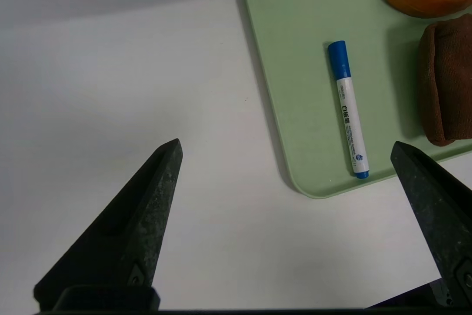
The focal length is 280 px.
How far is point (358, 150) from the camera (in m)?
0.293
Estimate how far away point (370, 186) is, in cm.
31.7
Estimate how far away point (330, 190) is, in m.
0.304
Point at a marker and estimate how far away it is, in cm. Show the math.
Position in the image: (336, 48)
Edges: (335, 41), (361, 178)
Apparent span = √((361 - 335)² + (178 - 41)²) = 139 px
True span ≈ 14.4 cm
Distance from the camera = focal length × true span / apparent span = 280 × 14.4 / 139 = 29.0 cm
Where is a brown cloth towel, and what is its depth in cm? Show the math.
Position in the image: (462, 84)
Edges: (449, 20), (469, 138)
Apparent span = √((469 - 449)² + (138 - 20)²) = 120 px
True span ≈ 11.6 cm
Distance from the camera = focal length × true span / apparent span = 280 × 11.6 / 120 = 27.1 cm
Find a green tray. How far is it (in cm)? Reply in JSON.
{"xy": [297, 25], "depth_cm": 29.4}
